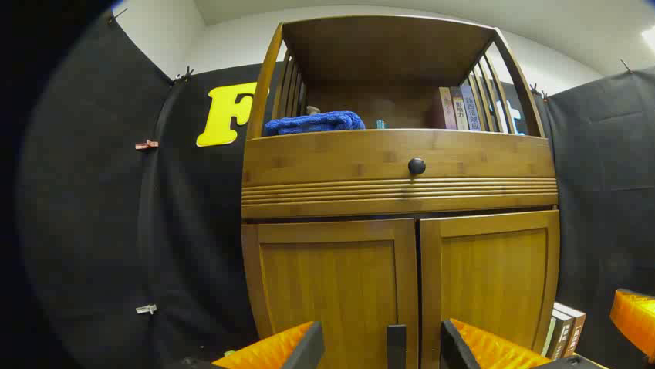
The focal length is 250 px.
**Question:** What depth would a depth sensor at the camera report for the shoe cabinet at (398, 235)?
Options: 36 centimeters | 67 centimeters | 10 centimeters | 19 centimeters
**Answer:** 36 centimeters

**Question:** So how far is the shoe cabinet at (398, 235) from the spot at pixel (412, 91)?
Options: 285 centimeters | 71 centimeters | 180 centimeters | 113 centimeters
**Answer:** 71 centimeters

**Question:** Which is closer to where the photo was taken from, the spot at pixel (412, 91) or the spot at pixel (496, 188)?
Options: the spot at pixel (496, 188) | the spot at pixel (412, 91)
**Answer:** the spot at pixel (496, 188)

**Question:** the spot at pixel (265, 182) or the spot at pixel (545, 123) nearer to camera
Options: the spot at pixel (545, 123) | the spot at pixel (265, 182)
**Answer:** the spot at pixel (265, 182)

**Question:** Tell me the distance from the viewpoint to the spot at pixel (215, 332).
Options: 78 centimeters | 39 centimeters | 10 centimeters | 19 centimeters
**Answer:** 78 centimeters

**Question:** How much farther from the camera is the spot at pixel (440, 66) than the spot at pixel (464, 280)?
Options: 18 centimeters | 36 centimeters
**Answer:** 36 centimeters

